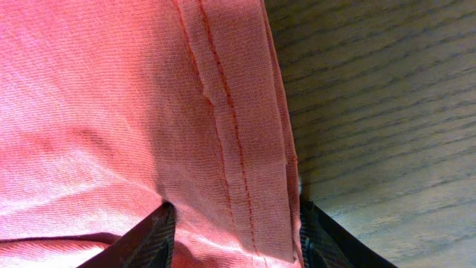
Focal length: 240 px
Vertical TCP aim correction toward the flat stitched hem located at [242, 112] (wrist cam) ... up
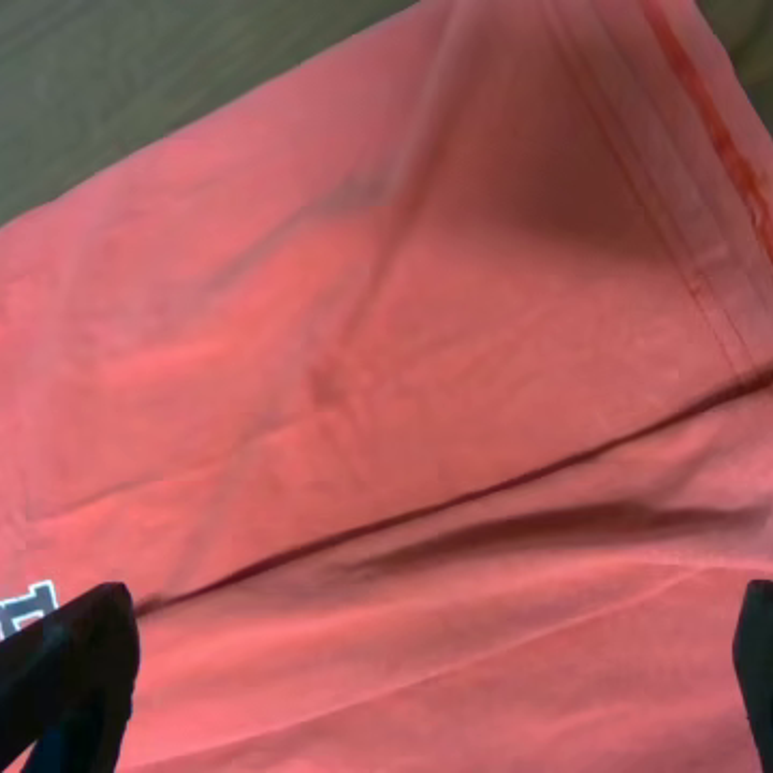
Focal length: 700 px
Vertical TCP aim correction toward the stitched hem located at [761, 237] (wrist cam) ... up
